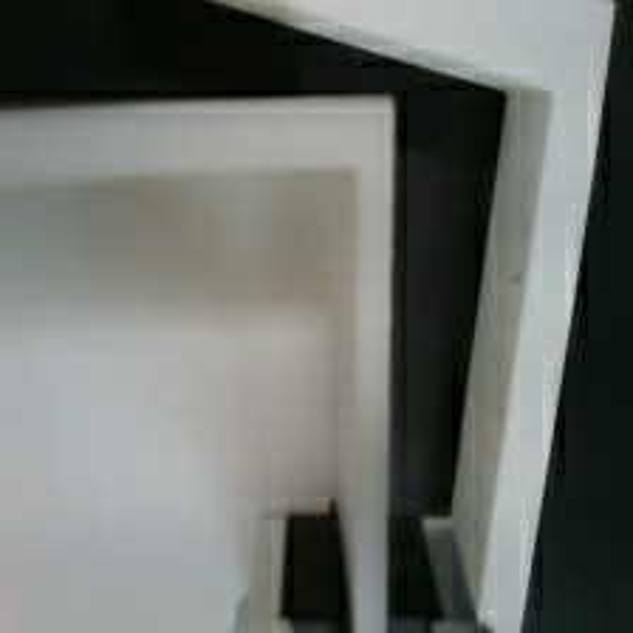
> I want to know how far the surface at (303,35) is from the surface at (464,510). I need it in metres.
0.128
> How far is the surface at (614,230) from me, looking through this camera in metres?
0.196
> How far into the scene is the surface at (510,219), counting from the camera in metres?
0.174
> distance from camera to the surface at (303,35) in metres?
0.165
